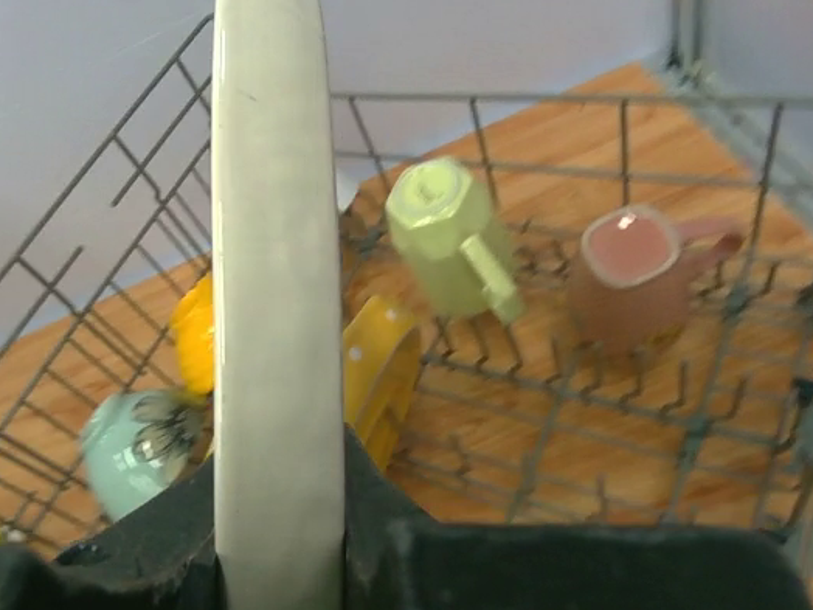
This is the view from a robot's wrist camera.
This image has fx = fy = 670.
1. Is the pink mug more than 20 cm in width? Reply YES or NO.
NO
